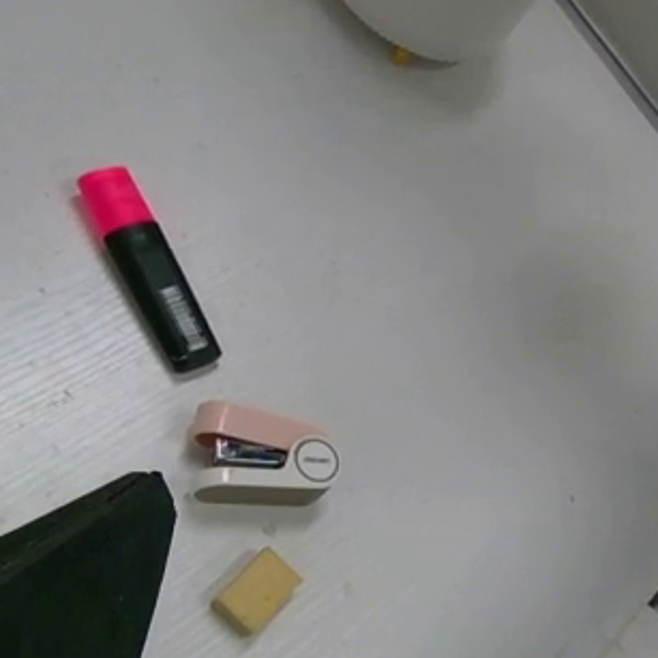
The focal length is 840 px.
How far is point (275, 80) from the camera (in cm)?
49.2
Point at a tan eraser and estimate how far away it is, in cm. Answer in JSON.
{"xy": [256, 599], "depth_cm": 35.4}
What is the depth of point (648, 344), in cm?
56.4
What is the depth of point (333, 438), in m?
0.42
